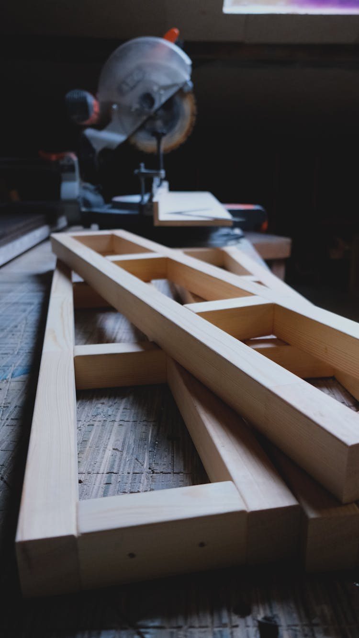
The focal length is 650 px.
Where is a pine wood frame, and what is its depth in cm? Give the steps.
Location: (149, 517)
Edge pixels: (39, 392), (261, 561)
Span in the image = sqrt((261 - 39)**2 + (561 - 392)**2) = 279 px
Real span ~ 26.5 cm
Depth = focal length * real span / span in the image = 650 * 26.5 / 279 = 61.7 cm
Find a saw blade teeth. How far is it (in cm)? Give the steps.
Location: (172, 134)
Edge pixels: (141, 151), (196, 108)
Span in the image = sqrt((196 - 141)**2 + (151 - 108)**2) = 70 px
Real span ~ 18.9 cm
Depth = focal length * real span / span in the image = 650 * 18.9 / 70 = 175.5 cm
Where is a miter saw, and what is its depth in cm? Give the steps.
Location: (148, 126)
Edge pixels: (130, 40), (161, 239)
Span in the image = sqrt((161 - 130)**2 + (239 - 40)**2) = 201 px
Real span ~ 50.9 cm
Depth = focal length * real span / span in the image = 650 * 50.9 / 201 = 164.6 cm
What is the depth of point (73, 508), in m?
0.607
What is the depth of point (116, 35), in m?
2.441
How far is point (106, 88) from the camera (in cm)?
164.2
